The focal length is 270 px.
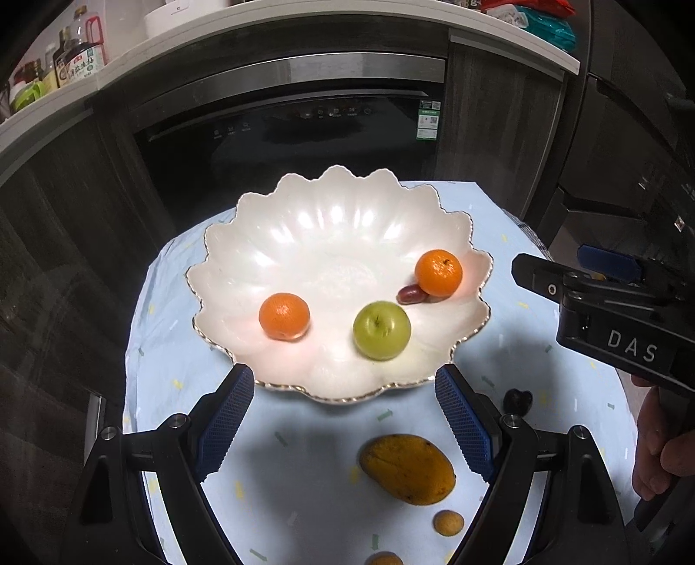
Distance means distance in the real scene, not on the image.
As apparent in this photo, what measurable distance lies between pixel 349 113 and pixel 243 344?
16.16 inches

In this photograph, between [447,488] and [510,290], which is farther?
[510,290]

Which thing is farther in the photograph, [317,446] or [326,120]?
[326,120]

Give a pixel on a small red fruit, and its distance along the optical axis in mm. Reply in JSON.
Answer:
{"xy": [412, 294], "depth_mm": 256}

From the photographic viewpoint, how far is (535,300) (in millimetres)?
262

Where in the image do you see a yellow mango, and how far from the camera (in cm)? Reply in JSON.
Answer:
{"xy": [407, 468], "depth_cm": 15.2}

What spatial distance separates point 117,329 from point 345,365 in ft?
1.350

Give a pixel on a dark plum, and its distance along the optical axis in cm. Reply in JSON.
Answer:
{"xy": [517, 401], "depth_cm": 18.1}

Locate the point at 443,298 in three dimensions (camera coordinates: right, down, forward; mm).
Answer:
(97, 4, 250)

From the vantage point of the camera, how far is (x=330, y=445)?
0.633ft

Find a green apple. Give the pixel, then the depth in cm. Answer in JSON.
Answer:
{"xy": [381, 330], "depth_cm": 20.7}

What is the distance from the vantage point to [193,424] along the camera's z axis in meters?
0.069

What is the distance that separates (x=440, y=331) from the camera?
0.735ft

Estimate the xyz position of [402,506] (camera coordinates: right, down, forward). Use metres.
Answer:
(0.045, 0.164, 0.157)

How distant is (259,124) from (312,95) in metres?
0.104

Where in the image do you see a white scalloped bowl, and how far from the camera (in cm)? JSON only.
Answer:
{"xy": [330, 244], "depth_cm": 32.2}

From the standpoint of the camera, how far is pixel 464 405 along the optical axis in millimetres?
83

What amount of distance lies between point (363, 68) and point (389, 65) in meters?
0.045

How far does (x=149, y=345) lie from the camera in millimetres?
239

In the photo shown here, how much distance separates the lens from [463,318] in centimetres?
20.8

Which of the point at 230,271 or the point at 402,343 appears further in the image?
the point at 230,271

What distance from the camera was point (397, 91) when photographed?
361 mm
